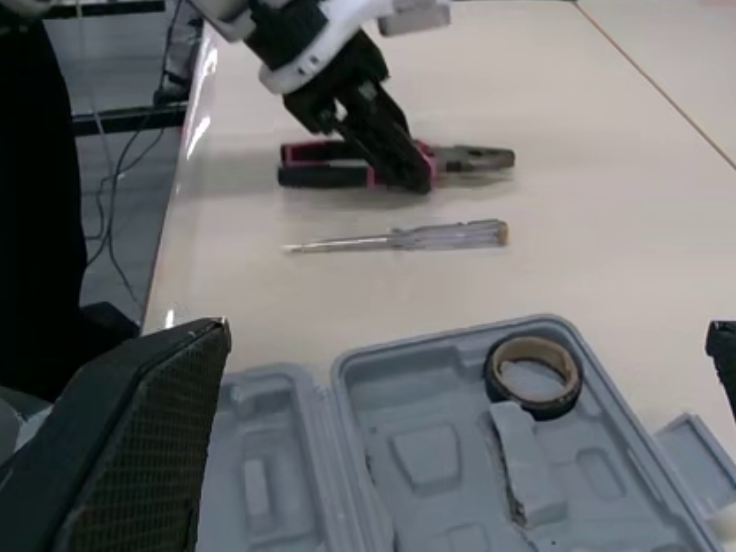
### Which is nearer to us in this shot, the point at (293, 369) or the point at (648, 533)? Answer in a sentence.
The point at (648, 533) is nearer the lens.

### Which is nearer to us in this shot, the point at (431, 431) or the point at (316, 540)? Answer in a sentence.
The point at (316, 540) is nearer the lens.

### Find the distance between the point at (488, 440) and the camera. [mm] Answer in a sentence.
I'd estimate 288 mm.

